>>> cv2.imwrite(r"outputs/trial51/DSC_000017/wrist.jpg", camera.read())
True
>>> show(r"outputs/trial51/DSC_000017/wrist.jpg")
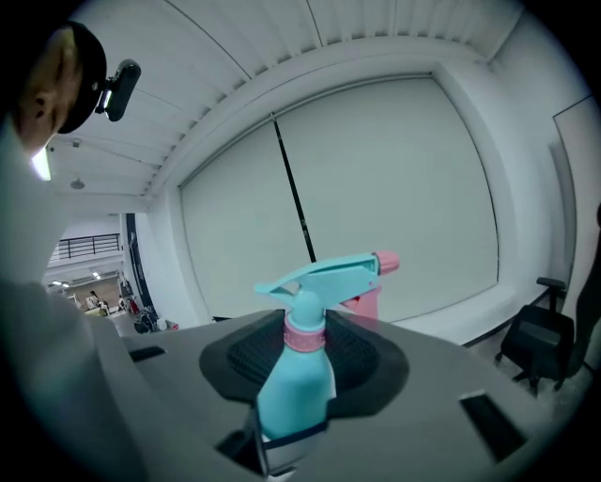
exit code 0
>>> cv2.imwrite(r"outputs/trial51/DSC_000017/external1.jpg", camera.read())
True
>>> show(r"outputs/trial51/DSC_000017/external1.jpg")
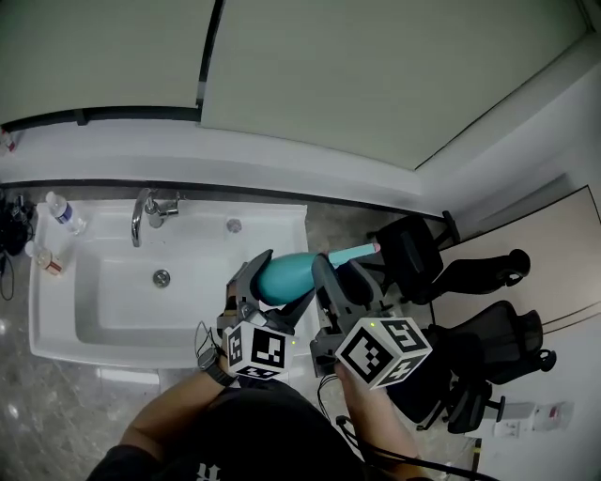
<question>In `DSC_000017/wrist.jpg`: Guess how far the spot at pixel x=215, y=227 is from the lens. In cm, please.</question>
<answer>149</answer>
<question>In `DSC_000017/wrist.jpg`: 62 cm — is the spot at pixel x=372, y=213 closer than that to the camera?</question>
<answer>No</answer>
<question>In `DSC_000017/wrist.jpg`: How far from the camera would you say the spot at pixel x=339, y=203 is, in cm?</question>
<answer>104</answer>
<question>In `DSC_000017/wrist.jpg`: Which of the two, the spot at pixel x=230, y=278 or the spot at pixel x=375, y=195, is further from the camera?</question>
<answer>spot at pixel x=230, y=278</answer>
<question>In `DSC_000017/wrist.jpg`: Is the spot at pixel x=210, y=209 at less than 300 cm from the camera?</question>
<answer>Yes</answer>
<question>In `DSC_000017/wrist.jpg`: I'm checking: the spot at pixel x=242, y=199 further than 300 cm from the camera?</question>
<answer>No</answer>
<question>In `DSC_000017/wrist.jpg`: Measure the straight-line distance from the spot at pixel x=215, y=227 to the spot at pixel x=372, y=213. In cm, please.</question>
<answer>162</answer>
